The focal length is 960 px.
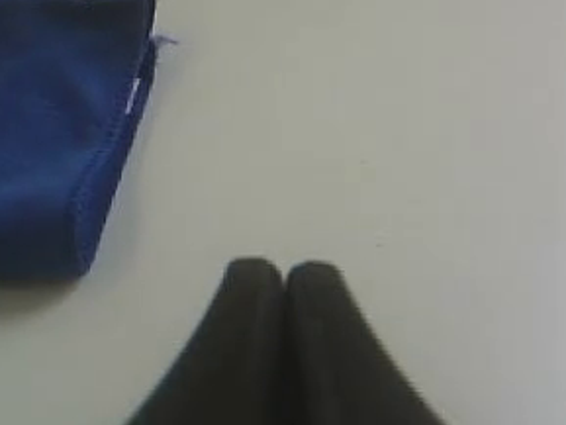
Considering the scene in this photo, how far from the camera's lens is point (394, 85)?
0.428 m

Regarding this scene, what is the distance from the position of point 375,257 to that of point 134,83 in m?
0.132

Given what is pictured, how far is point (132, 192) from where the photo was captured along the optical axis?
0.369 m

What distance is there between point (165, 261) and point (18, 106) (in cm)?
10.4

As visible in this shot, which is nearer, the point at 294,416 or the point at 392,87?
the point at 294,416

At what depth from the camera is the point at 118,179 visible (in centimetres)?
37.2

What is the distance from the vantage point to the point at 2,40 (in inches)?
16.82

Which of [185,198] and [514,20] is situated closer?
[185,198]

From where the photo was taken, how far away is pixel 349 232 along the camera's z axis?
35.7 cm

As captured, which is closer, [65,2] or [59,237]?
[59,237]

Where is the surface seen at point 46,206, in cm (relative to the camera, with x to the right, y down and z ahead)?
(-8.1, -0.2, 33.3)

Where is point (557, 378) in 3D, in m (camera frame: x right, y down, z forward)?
(0.085, 0.051, 0.312)

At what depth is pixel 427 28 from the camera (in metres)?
0.467

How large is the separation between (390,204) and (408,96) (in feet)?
0.240

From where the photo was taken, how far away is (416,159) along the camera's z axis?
1.279 feet

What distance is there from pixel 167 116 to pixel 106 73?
0.111ft

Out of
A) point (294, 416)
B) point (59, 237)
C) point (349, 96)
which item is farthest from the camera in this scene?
point (349, 96)

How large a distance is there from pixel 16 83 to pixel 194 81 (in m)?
0.076

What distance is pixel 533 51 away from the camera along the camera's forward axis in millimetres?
454

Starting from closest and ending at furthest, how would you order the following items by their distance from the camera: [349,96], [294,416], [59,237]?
1. [294,416]
2. [59,237]
3. [349,96]

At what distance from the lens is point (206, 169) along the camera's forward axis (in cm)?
38.0

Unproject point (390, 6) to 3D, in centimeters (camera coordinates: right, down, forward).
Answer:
(5.5, -10.4, 48.2)

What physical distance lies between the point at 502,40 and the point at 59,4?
212mm
